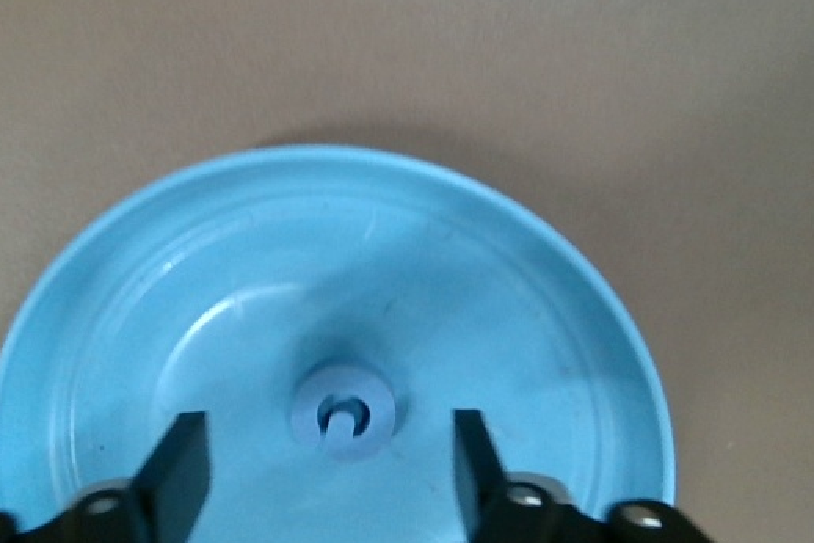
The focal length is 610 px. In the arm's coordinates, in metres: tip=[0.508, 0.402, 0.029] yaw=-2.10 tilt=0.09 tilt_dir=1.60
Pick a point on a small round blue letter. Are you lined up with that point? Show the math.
Small round blue letter: pixel (342, 413)
Spot straight below the gripper: (338, 396)
Error right in the picture ≈ 0.002 m
Error up in the picture ≈ -0.005 m
Picture right, in the arm's axes = (cos(yaw), sin(yaw)) = (cos(-2.10), sin(-2.10)) = (-0.505, -0.863)
Picture up, in the arm's axes = (-sin(yaw), cos(yaw)) = (0.863, -0.505)
Move = error right * picture right + error up * picture up = 0.002 * (-0.505, -0.863) + (-0.005) * (0.863, -0.505) = (-0.005, 0.001) m
Goal = tip + move = (0.508, 0.402) + (-0.005, 0.001) = (0.503, 0.403) m
Distance to move = sqrt((-0.005)^2 + 0.001^2) = 0.005 m
Lined up (within 0.02 m)? 0.005 < 0.02, so yes
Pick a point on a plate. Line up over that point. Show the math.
Plate: pixel (146, 306)
Spot straight below the gripper: (338, 396)
Error right in the picture ≈ -0.057 m
Error up in the picture ≈ 0.029 m
Picture right, in the arm's axes = (cos(yaw), sin(yaw)) = (cos(-2.10), sin(-2.10)) = (-0.505, -0.863)
Picture up, in the arm's axes = (-sin(yaw), cos(yaw)) = (0.863, -0.505)
Move = error right * picture right + error up * picture up = -0.057 * (-0.505, -0.863) + 0.029 * (0.863, -0.505) = (0.054, 0.035) m
Goal = tip + move = (0.508, 0.402) + (0.054, 0.035) = (0.562, 0.437) m
Distance to move = sqrt(0.054^2 + 0.035^2) = 0.064 m
Lined up already (within 0.02 m)? 0.064 >= 0.02, so no
